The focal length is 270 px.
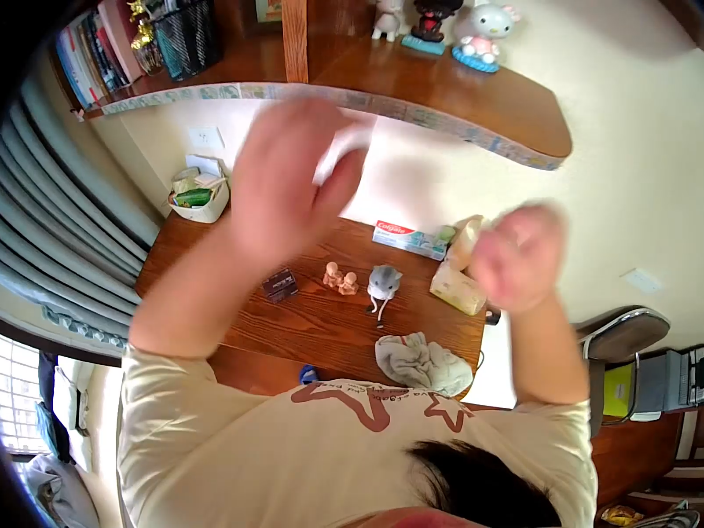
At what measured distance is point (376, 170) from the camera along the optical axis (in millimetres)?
589

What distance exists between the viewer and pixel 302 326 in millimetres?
655

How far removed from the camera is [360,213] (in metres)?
0.773

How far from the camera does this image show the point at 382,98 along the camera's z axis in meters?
0.199

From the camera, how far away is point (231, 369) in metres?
1.308

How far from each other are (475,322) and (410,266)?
0.241m

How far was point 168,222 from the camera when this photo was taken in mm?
776

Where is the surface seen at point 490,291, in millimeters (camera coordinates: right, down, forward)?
(117, 23, 207)

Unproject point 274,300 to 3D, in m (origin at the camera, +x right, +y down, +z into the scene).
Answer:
(-0.202, 0.091, 0.674)

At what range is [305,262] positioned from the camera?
73.5cm

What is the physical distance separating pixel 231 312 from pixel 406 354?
0.471 meters

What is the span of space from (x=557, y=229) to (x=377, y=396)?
293 millimetres

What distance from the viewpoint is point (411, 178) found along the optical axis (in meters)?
0.563

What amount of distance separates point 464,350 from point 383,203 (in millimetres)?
452

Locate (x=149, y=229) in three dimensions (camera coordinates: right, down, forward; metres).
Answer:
(-0.744, -0.137, 0.774)

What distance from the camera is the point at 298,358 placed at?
25.15 inches

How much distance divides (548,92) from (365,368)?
67.8 cm
